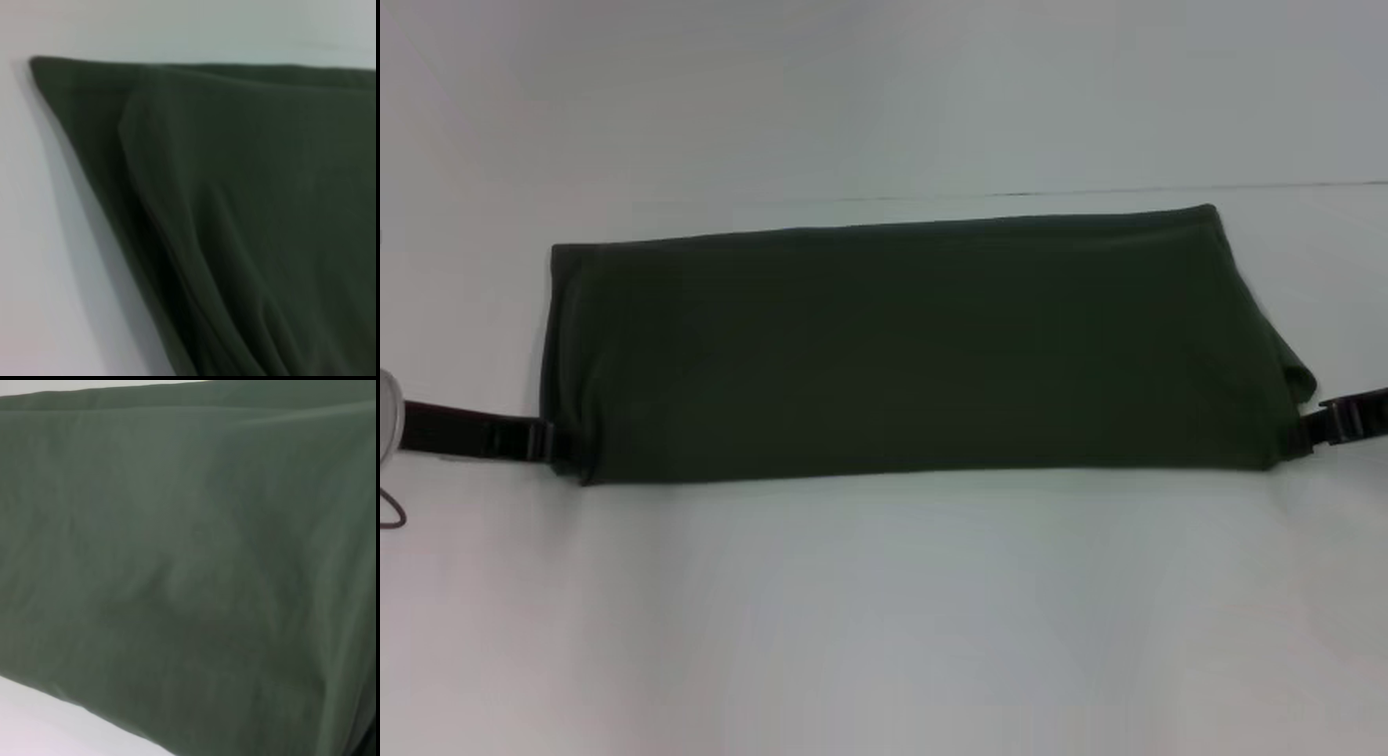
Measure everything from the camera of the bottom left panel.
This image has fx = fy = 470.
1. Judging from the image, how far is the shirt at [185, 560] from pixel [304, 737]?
11.8 cm
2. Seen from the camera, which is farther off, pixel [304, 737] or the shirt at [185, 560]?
the shirt at [185, 560]
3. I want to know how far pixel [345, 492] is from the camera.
26.8 cm
